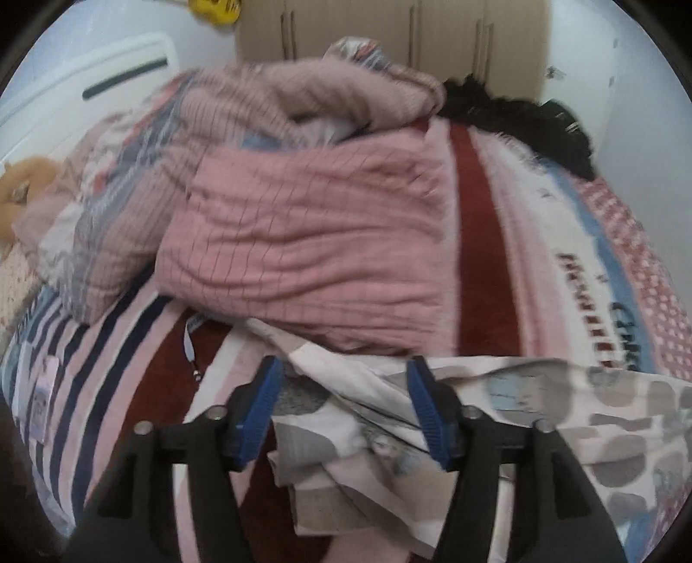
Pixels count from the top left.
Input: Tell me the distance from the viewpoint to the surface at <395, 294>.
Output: 6.9 inches
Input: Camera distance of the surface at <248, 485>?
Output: 6.0 inches
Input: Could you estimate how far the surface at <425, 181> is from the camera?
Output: 7.5 inches
